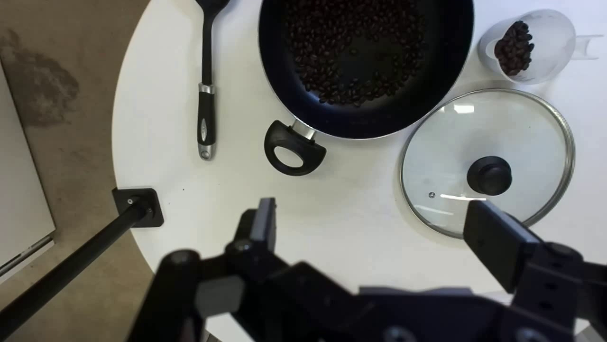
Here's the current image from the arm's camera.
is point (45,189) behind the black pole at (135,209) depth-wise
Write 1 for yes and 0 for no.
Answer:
1
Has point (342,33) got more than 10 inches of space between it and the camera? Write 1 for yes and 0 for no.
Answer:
1
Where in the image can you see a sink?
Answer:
This image doesn't seem to have a sink in it.
